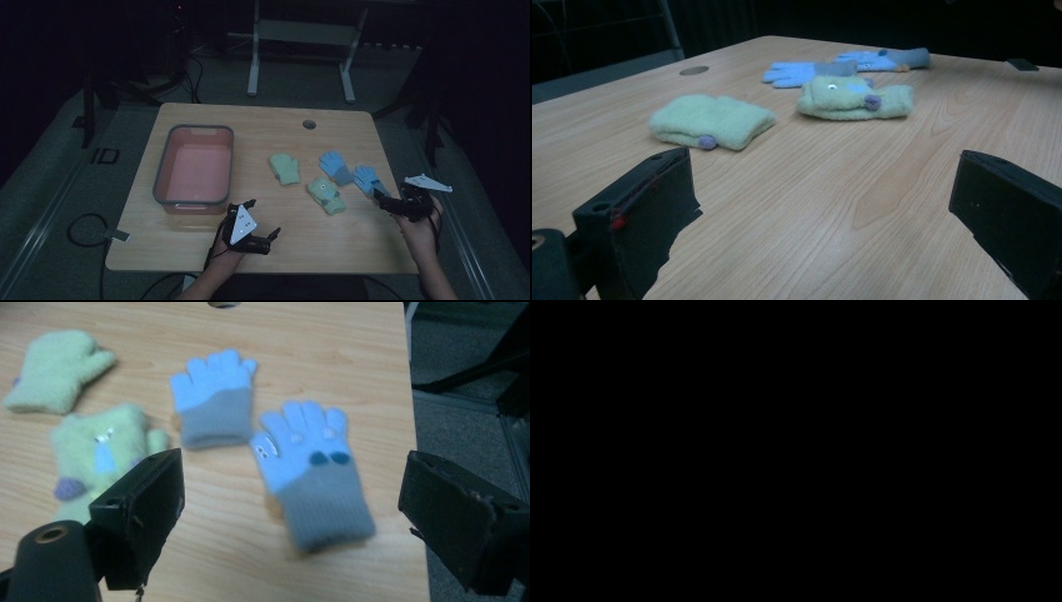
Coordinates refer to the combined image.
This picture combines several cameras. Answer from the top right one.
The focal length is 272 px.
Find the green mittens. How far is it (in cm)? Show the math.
Location: (713, 120)
Edges: (653, 116), (768, 128)
Apparent size = sqrt((768 - 653)**2 + (128 - 116)**2) = 116 px
Real size ~ 11.3 cm
Distance from the camera = focal length * real size / apparent size = 272 * 11.3 / 116 = 26.5 cm
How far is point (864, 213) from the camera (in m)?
0.171
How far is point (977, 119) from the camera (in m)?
0.254
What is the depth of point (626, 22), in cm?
137.7
